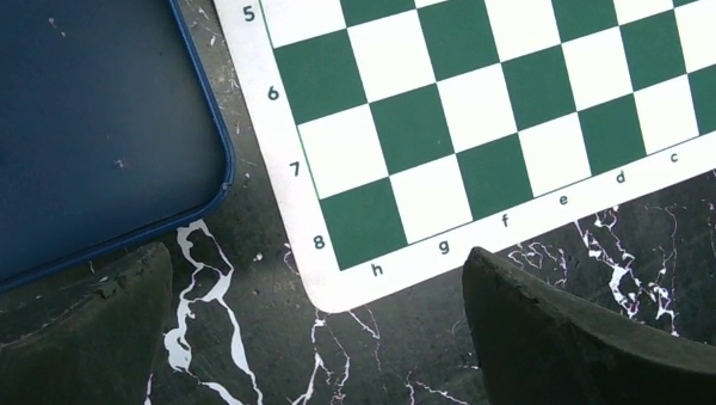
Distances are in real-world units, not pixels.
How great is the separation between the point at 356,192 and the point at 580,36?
5.80 inches

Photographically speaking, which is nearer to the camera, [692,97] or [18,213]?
[18,213]

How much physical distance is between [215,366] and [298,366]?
0.04 metres

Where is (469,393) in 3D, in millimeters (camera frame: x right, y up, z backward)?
(60, -103, -283)

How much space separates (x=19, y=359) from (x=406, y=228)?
20.5 cm

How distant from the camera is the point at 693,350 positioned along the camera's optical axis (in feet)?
0.26

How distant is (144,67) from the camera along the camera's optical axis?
22.1cm

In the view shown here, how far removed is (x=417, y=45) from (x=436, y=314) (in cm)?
13.7

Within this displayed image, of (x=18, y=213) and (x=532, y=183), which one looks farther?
(x=532, y=183)

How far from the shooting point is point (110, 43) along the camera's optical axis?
21.6 centimetres

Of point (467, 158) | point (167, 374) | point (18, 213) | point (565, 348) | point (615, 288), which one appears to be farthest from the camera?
point (615, 288)

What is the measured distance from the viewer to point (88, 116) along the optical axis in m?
0.22

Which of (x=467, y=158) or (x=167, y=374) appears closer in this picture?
(x=167, y=374)

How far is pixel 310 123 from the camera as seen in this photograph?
0.24m

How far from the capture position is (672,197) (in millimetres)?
307

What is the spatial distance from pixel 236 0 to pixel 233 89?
0.04 m

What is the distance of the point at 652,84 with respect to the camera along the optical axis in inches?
11.60

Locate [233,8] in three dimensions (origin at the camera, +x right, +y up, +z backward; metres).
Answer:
(-0.057, 0.088, -0.229)

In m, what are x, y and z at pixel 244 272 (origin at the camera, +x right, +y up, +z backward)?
(-0.054, -0.033, -0.243)

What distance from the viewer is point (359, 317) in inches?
10.30

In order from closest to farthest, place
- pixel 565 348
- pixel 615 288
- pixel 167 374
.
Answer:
pixel 565 348 < pixel 167 374 < pixel 615 288

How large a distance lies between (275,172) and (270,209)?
0.058 ft

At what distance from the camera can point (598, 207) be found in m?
0.29
